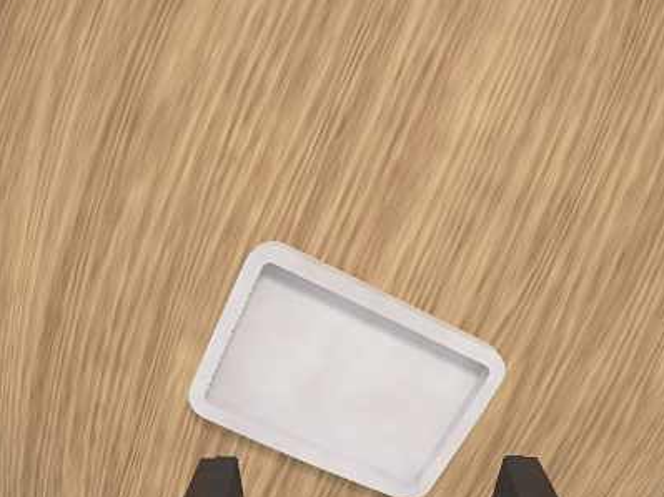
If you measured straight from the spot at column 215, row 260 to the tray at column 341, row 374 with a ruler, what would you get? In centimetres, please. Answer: The distance from the spot at column 215, row 260 to the tray at column 341, row 374 is 8.1 cm.
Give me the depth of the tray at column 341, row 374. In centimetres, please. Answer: The camera is separated from the tray at column 341, row 374 by 25.0 cm.
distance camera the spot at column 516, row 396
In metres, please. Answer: In camera coordinates, the spot at column 516, row 396 has a depth of 0.255 m.
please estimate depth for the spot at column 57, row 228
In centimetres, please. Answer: The spot at column 57, row 228 lies at roughly 24.1 cm from the camera.
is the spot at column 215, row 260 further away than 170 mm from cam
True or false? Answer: true
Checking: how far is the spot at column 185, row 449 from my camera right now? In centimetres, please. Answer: The range from the camera to the spot at column 185, row 449 is 26.2 cm.
